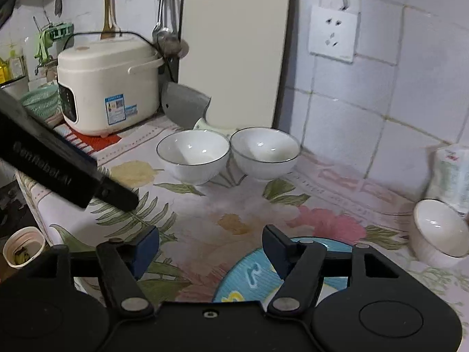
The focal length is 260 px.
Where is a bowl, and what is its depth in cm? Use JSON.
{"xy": [193, 155], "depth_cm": 45.8}
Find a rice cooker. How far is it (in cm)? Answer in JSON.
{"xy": [107, 79], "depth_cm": 49.0}
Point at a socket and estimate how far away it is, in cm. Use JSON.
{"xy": [332, 31], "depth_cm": 35.4}
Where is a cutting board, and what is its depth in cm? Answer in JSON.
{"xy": [233, 25], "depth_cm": 44.9}
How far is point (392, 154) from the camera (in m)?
0.381
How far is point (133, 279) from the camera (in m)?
0.069
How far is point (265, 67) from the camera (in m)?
0.441
